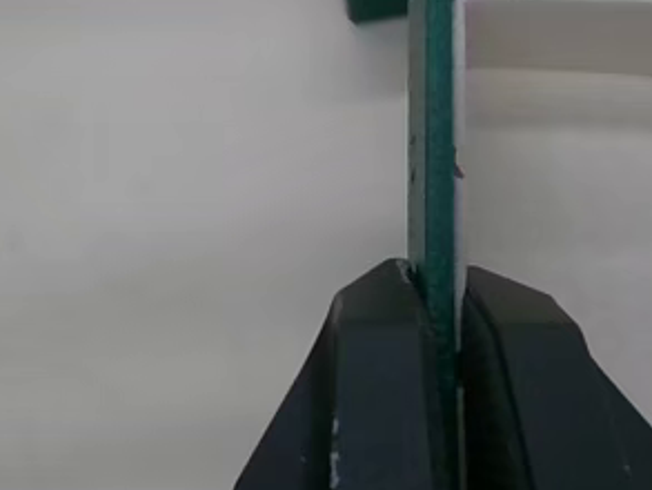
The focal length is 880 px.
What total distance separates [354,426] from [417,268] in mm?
34

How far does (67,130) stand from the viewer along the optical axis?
0.790 feet

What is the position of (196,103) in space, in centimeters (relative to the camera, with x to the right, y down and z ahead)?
(-3.5, -3.9, 24.0)

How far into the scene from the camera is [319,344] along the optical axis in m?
0.081

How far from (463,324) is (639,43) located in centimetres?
4.8

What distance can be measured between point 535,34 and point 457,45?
0.047 ft

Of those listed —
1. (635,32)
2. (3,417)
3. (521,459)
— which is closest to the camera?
(521,459)

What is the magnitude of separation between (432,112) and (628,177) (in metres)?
0.033

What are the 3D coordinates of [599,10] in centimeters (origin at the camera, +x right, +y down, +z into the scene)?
(3.4, -2.9, 10.5)

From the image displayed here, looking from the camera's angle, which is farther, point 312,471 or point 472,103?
point 472,103

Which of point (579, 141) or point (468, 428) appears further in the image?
point (579, 141)

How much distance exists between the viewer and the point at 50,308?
22.6cm

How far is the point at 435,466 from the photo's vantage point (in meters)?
0.065

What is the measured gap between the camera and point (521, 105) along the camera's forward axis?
4.56 inches

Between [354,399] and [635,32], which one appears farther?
[635,32]

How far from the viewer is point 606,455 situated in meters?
0.066

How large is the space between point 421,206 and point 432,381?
2.9 cm

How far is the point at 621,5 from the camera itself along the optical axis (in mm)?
104

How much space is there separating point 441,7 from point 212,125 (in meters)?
0.142

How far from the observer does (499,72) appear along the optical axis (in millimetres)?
116

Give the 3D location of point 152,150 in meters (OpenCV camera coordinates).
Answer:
(-0.047, -0.025, 0.237)

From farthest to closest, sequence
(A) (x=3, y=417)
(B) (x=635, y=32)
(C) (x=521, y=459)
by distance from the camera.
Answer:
(A) (x=3, y=417) > (B) (x=635, y=32) > (C) (x=521, y=459)

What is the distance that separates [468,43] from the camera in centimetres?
11.1
